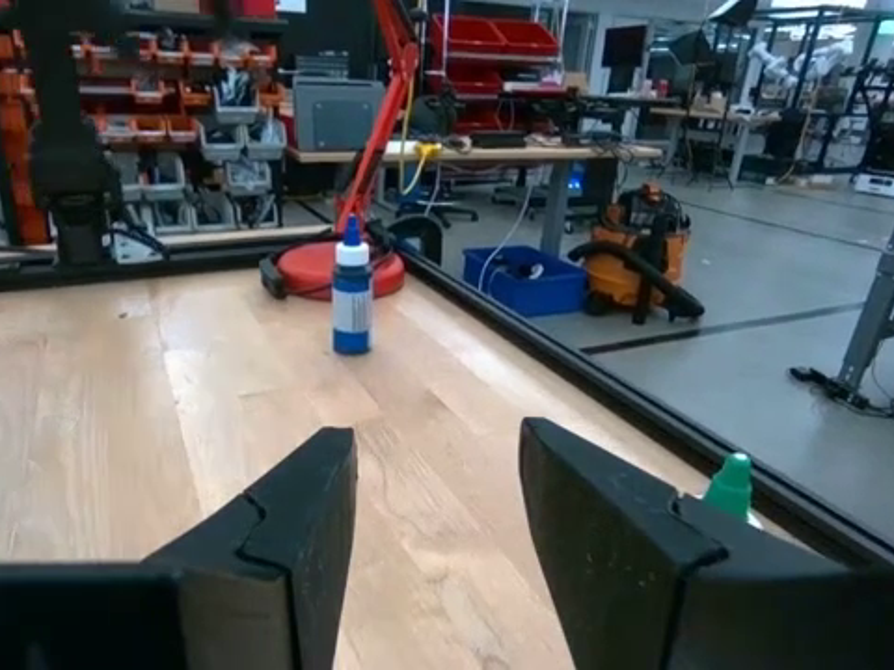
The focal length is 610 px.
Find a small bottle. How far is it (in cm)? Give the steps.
Location: (351, 272)
Edges: (352, 216), (352, 354)
Size in pixels = 354 - 216 = 138 px
Physical size ≈ 12.2 cm
Distance = focal length × physical size / size in pixels = 610 × 12.2 / 138 = 53.9 cm
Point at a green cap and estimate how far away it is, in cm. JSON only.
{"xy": [736, 481], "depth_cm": 19.3}
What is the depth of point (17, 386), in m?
0.46
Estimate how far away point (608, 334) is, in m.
2.83
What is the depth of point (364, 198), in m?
0.69
